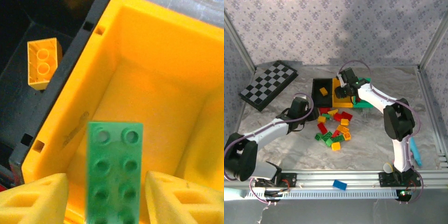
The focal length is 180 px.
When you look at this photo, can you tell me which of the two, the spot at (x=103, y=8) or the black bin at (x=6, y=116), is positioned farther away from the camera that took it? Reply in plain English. Seen from the camera, of the spot at (x=103, y=8) and the black bin at (x=6, y=116) the further one is the black bin at (x=6, y=116).
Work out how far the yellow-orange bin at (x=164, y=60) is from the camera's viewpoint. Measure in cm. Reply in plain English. The z-distance from the camera to the yellow-orange bin at (x=164, y=60) is 17 centimetres.
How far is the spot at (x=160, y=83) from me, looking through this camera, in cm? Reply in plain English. Looking through the camera, the spot at (x=160, y=83) is about 20 centimetres away.
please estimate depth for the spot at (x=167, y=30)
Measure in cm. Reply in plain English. The spot at (x=167, y=30) appears at a camera distance of 14 centimetres.
